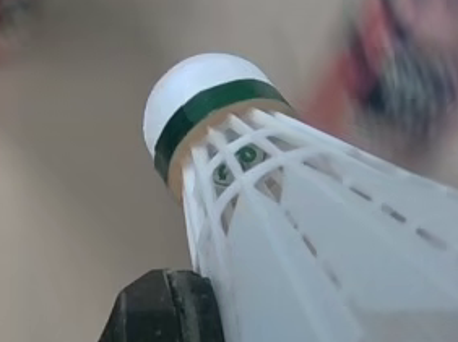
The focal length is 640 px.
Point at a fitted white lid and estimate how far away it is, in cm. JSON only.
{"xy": [208, 70], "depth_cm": 11.2}
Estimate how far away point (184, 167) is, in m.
0.105
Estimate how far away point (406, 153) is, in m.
0.272
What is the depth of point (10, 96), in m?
0.281
